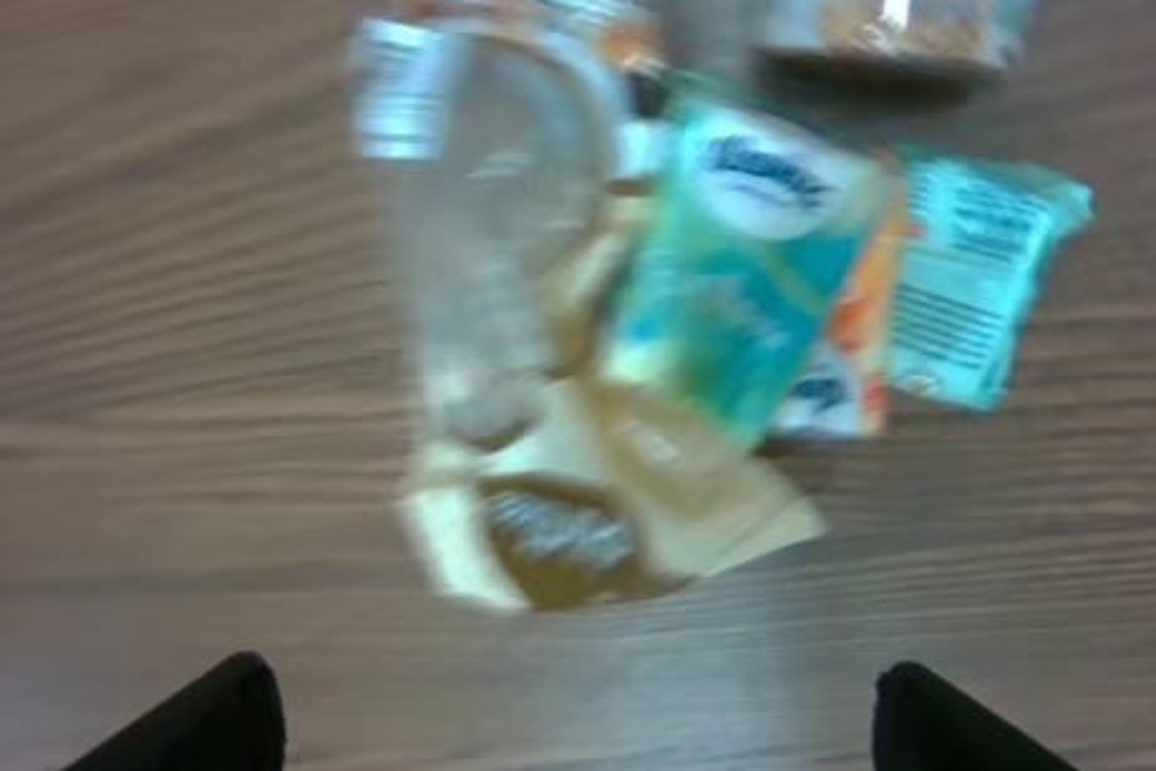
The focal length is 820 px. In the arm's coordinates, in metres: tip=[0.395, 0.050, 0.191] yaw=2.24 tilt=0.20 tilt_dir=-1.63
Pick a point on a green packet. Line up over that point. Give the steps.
Green packet: at (993, 212)
Going straight down, the gripper lands at: (670, 401)
Error right in the picture ≈ 0.083 m
Error up in the picture ≈ 0.045 m
Picture right, in the arm's axes = (cos(yaw), sin(yaw)) = (cos(2.24), sin(2.24)) = (-0.620, 0.784)
Picture up, in the arm's axes = (-sin(yaw), cos(yaw)) = (-0.784, -0.620)
Move = error right × picture right + error up × picture up = 0.083 × (-0.620, 0.784) + 0.045 × (-0.784, -0.620) = (-0.087, 0.037) m
New position = tip + move = (0.395, 0.050) + (-0.087, 0.037) = (0.308, 0.087) m
Length of the move = √((-0.087)² + 0.037²) = 0.095 m
Lined up already (within 0.02 m)? 0.095 ≥ 0.02, so no
